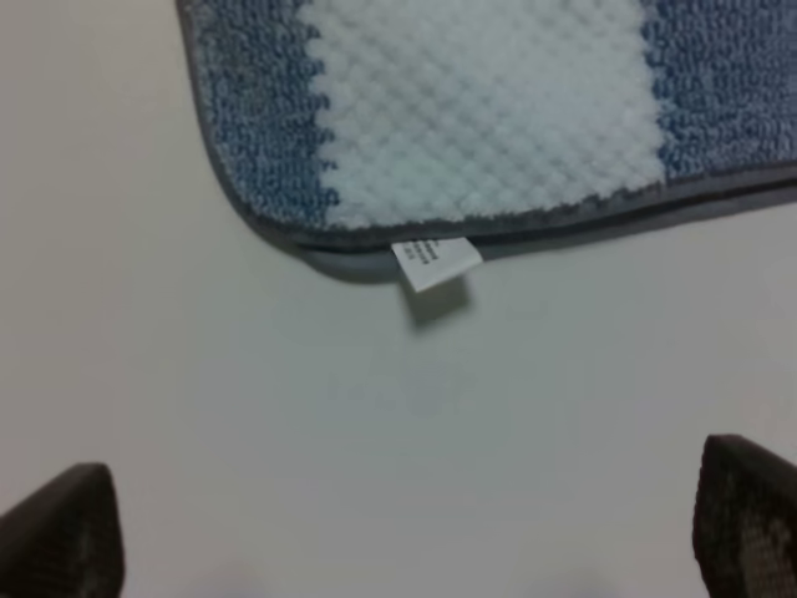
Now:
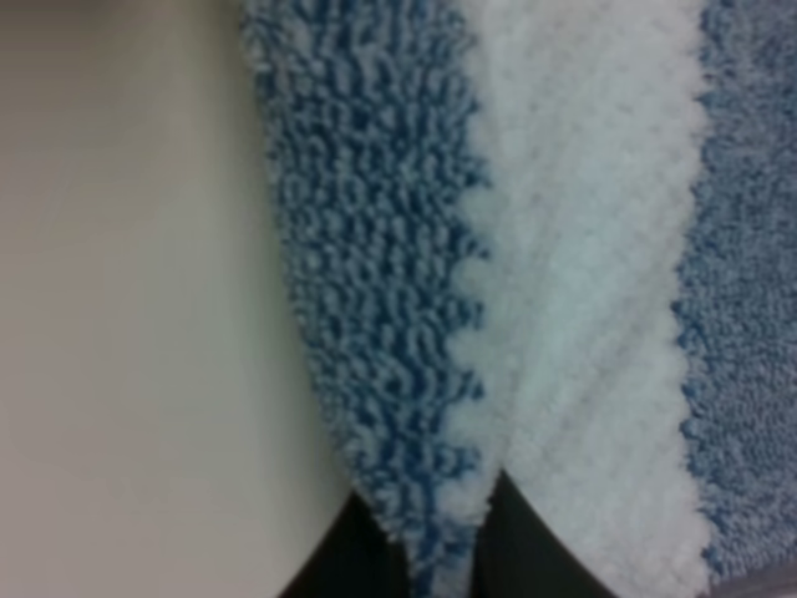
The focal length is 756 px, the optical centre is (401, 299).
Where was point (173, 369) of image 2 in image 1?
[76, 117]
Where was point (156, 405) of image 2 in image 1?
[66, 150]
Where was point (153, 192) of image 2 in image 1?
out of view
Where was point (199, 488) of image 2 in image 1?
[115, 219]
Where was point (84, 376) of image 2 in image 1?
[0, 129]
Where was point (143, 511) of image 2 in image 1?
[70, 242]
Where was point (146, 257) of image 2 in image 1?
[38, 20]
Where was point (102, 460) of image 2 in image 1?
[28, 201]
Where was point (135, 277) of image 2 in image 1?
[31, 39]
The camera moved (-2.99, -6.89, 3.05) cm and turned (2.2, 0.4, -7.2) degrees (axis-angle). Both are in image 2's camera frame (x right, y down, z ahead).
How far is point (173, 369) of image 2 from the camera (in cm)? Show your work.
In image 1: (76, 117)
Lens distortion: small
Corrected for the turn = (76, 117) rotated by (-2.2, -0.4, 7.2) degrees = (96, 108)
Shift in y = 108 - 369 = -261 px
Pixels from centre = 108 - 299 = -191 px
Depth = (focal length × move down - pixels from centre × move ahead) / shift = (756 × (-6.89) - (-191) × 3.05) / (-261) = (-5208.84 - (-582.55)) / (-261) = -4626.29 / (-261) = 17.7 cm
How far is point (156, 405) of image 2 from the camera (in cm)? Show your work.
In image 1: (66, 150)
Lens distortion: small
Corrected for the turn = (66, 150) rotated by (-2.2, -0.4, 7.2) degrees = (82, 139)
Shift in y = 139 - 405 = -266 px
Pixels from centre = 139 - 299 = -160 px
Depth = (focal length × move down - pixels from centre × move ahead) / shift = (756 × (-6.89) - (-160) × 3.05) / (-266) = (-5208.84 - (-488)) / (-266) = -4720.84 / (-266) = 17.7 cm
